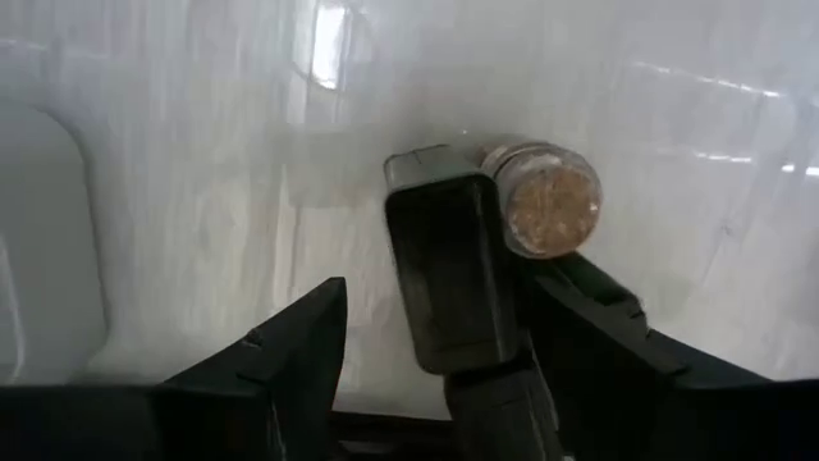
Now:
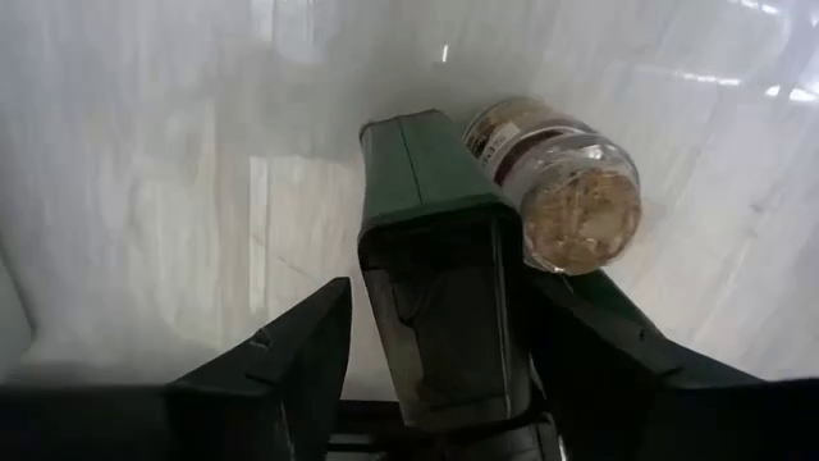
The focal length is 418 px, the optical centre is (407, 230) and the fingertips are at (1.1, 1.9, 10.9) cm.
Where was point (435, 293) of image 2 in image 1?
[440, 244]
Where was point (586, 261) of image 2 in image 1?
[560, 243]
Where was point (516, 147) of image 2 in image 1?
[502, 162]
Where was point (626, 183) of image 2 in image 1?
[584, 179]
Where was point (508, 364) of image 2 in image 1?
[497, 311]
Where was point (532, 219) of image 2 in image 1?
[515, 210]
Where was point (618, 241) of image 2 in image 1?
[583, 223]
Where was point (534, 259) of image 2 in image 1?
[520, 243]
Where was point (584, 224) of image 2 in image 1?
[555, 212]
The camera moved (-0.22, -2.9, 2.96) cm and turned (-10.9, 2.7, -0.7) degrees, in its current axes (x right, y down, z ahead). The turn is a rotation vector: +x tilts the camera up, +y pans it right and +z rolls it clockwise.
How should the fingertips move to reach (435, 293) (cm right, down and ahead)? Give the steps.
Match in image 1: (440, 244)
Lens distortion: small
Corrected for the turn = (440, 244) rotated by (10.9, -2.7, 0.7) degrees = (421, 164)
Parallax in y = 164 − 293 = -129 px
Pixels from centre = 164 − 230 = -66 px
Depth = (focal length × move down − pixels from centre × move ahead) ÷ parallax = (418 × (-2.9) − (-66) × 2.96) ÷ (-129) = (-1212.2 − (-195.36)) ÷ (-129) = -1016.84 ÷ (-129) = 7.9 cm
Right of the camera = (x − centre x) × depth ÷ focal length = (435 − 407) × 7.9 ÷ 418 = 0.5 cm
Down from the camera = (y − centre y) × depth ÷ focal length = (293 − 230) × 7.9 ÷ 418 = 1.2 cm
Offset = (right, down, depth) − fingertips = (0.5, 1.2, 7.9) − (1.1, 1.9, 10.9) = (-0.6, -0.7, -3.0) cm
Would closing now pinch that exact spot? maybe
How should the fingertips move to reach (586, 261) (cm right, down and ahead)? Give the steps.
Match in image 1: (560, 243)
Lens distortion: small
Corrected for the turn = (560, 243) rotated by (10.9, -2.7, 0.7) degrees = (540, 165)
Parallax in y = 165 − 261 = -96 px
Pixels from centre = 165 − 230 = -65 px
Depth = (focal length × move down − pixels from centre × move ahead) ÷ parallax = (418 × (-2.9) − (-65) × 2.96) ÷ (-96) = (-1212.2 − (-192.4)) ÷ (-96) = -1019.8 ÷ (-96) = 10.6 cm
Right of the camera = (x − centre x) × depth ÷ focal length = (586 − 407) × 10.6 ÷ 418 = 4.5 cm
Down from the camera = (y − centre y) × depth ÷ focal length = (261 − 230) × 10.6 ÷ 418 = 0.8 cm
Offset = (right, down, depth) − fingertips = (4.5, 0.8, 10.6) − (1.1, 1.9, 10.9) = (3.4, -1.1, -0.3) cm
Would closing now pinch that exact spot? maybe
